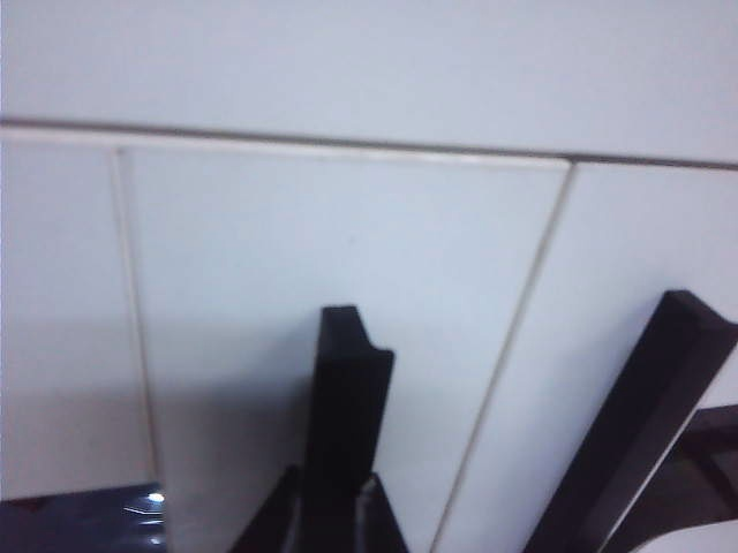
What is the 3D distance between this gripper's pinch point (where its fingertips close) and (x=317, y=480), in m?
0.009

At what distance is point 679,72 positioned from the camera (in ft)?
0.314

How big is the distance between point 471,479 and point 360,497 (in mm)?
69

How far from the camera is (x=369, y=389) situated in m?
0.097

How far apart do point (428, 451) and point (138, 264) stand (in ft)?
0.283

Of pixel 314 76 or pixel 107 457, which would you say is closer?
pixel 314 76

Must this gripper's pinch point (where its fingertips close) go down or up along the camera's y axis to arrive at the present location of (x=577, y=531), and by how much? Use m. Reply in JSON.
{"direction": "down", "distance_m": 0.034}

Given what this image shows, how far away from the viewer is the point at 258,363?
11.1cm

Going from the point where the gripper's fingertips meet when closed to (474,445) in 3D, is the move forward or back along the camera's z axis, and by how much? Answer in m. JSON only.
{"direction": "forward", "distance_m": 0.046}

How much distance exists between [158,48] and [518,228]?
0.233ft

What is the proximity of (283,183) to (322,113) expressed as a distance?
14 millimetres

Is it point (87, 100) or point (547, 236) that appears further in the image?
point (547, 236)

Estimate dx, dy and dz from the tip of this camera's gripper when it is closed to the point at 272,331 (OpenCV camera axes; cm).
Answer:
(-1.3, -2.7, 1.2)

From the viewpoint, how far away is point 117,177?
0.085 metres

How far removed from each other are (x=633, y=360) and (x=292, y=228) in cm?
9.3

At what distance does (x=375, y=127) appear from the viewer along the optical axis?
0.292 feet

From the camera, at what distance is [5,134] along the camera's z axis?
7.8 centimetres

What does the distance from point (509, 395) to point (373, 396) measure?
0.164ft

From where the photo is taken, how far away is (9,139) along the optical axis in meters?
0.079

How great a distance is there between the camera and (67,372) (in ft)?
0.338

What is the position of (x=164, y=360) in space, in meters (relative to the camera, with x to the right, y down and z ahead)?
(-0.043, 0.016, 0.106)

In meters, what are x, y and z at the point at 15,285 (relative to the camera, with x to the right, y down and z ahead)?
(-0.063, 0.001, 0.091)

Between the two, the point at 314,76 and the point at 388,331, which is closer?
the point at 314,76

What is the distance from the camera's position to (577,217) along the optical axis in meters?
0.108

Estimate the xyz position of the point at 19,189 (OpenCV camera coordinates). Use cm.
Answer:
(-5.7, -1.4, 8.3)
